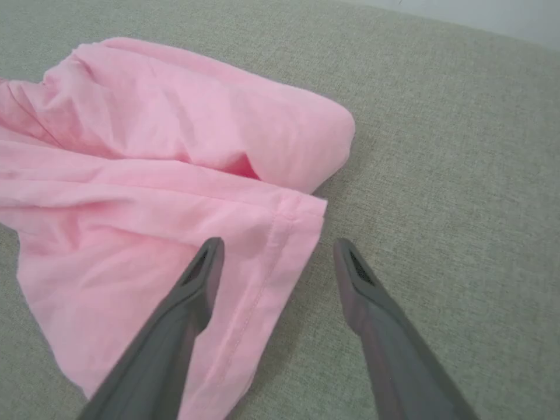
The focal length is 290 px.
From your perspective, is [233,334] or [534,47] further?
[534,47]

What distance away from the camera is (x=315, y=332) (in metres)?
0.146

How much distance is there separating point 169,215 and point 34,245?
3.85 inches

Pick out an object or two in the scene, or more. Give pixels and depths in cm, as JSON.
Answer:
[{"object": "garment", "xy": [141, 174], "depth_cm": 15.0}]

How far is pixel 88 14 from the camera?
12.98 inches

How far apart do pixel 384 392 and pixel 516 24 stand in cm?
45.9

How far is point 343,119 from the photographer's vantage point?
0.561 feet

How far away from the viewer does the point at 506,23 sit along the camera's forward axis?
0.341m

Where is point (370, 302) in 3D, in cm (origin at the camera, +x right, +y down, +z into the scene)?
(2.6, 2.6, 7.9)

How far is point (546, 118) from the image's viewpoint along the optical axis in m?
0.190

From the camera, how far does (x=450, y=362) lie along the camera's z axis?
0.435ft

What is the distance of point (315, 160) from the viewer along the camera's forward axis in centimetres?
16.0

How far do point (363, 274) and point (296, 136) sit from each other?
9.0 centimetres

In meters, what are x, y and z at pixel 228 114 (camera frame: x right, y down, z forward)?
(-0.027, -0.050, 0.155)

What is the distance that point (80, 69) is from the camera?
0.191 m

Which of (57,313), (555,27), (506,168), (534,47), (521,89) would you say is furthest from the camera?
(555,27)

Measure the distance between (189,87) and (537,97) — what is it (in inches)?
9.39

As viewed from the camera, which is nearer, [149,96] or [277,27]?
[149,96]
